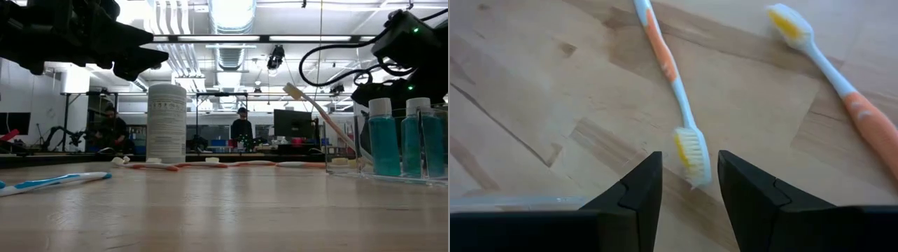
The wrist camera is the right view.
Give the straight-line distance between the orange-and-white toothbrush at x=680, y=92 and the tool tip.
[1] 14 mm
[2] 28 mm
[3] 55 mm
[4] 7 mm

3

